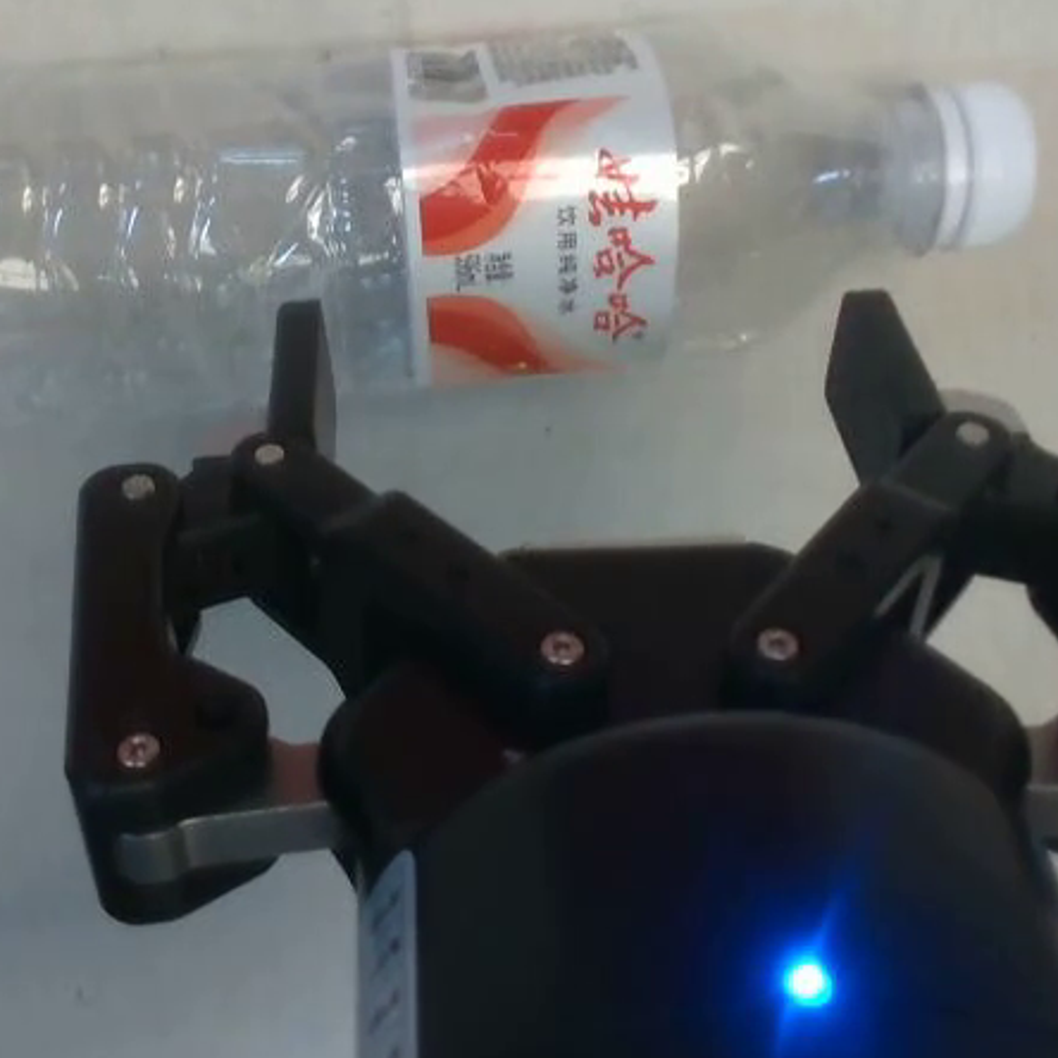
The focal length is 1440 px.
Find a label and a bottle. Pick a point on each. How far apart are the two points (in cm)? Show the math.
Label: at (537, 137), depth ≈ 25.4 cm
Bottle: at (563, 198), depth ≈ 25.5 cm
Offset across the image ≈ 1.2 cm
Depth offset = 25.5 − 25.4 = 0.1 cm
Distance = √(offset across the image² + depth offset²) = √(1.2² + 0.1²) = 1.2 cm
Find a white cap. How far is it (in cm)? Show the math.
Location: (987, 120)
Opposite edges: (981, 84), (987, 243)
Span in the image = √((987 − 981)² + (243 − 84)²) = 159 px
Real span ≈ 3.0 cm
Distance from the camera = focal length × real span ÷ span in the image = 1440 × 3.0 ÷ 159 = 27.2 cm
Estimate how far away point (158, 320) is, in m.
0.27
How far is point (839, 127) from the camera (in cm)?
27.3
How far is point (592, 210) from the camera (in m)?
0.26
